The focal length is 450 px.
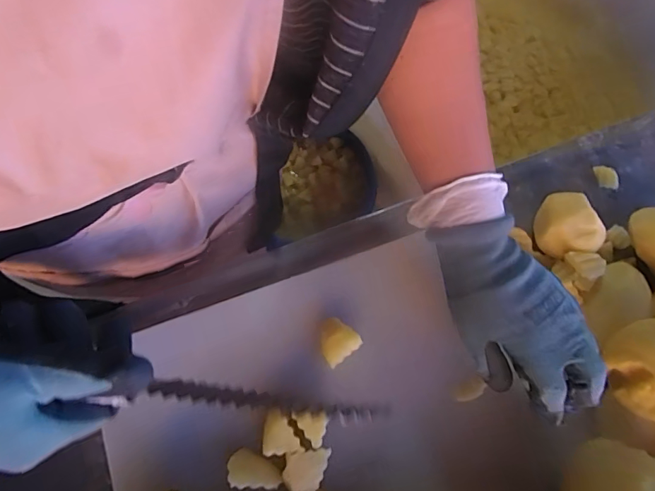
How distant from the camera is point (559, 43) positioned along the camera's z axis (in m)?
1.034

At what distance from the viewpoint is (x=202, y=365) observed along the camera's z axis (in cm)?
33.6

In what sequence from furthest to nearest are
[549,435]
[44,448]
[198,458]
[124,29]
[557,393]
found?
[549,435] → [198,458] → [557,393] → [44,448] → [124,29]

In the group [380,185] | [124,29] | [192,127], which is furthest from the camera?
[380,185]

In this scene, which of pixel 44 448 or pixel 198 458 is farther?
pixel 198 458

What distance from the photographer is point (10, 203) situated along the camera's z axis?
0.189 metres

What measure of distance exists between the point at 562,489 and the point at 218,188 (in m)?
0.334

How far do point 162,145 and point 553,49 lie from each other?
112.5 centimetres

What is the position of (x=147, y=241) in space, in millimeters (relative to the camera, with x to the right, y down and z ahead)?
(-133, -4, 341)

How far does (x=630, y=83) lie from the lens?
96.8cm

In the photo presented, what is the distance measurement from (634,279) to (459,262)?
6.98 inches

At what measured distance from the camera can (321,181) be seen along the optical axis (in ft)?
3.182

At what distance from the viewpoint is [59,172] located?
0.182 metres

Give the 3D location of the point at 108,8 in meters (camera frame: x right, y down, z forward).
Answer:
(-0.072, -0.078, 0.147)

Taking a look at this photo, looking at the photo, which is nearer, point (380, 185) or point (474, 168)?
point (474, 168)

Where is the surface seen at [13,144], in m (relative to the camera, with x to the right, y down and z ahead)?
(-0.115, -0.038, 0.168)

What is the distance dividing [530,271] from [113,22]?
0.277 meters

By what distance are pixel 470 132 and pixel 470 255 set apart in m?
0.084

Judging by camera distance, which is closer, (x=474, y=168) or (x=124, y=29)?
(x=124, y=29)

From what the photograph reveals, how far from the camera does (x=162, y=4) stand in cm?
15.1

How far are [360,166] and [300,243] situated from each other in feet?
1.943

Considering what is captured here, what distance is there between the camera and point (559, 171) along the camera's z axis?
1.491ft

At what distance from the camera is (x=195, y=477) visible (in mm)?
325
